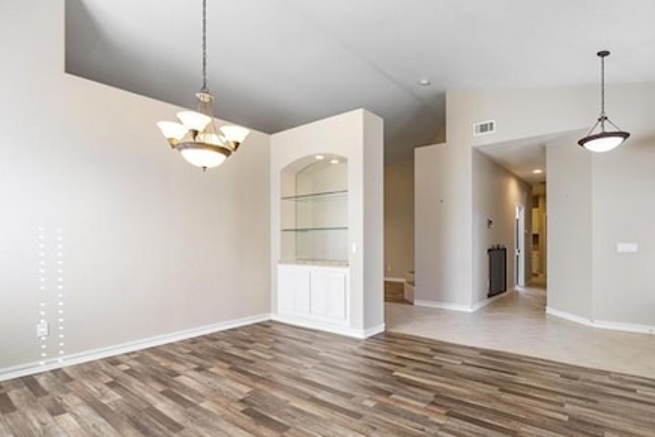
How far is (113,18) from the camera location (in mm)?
4594

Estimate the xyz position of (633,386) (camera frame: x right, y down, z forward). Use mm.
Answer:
(2623, 1440, 2389)

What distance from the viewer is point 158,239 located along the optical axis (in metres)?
4.46

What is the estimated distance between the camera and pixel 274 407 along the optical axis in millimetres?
2531

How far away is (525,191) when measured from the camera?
8.71 m

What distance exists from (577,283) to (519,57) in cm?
337

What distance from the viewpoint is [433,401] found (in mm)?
2421

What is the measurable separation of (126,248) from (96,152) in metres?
1.06

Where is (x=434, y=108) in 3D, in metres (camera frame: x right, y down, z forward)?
(2.39, -2.30, 7.13)

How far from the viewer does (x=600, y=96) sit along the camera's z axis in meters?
4.29

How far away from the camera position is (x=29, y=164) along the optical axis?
3768 millimetres

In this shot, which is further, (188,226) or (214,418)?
(188,226)

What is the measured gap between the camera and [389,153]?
956 cm

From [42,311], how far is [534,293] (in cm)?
837

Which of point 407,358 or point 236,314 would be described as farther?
point 236,314

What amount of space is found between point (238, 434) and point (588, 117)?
5.60 meters

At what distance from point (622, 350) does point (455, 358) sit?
1956 millimetres

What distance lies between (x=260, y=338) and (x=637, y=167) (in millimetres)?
5486

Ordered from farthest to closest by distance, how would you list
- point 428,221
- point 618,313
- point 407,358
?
point 428,221, point 618,313, point 407,358

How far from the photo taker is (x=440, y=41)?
4.27 meters

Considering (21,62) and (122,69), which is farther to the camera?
(122,69)

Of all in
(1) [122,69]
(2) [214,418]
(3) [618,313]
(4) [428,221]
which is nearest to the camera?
(2) [214,418]

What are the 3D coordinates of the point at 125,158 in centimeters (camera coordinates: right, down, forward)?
(-216, -63, 428)
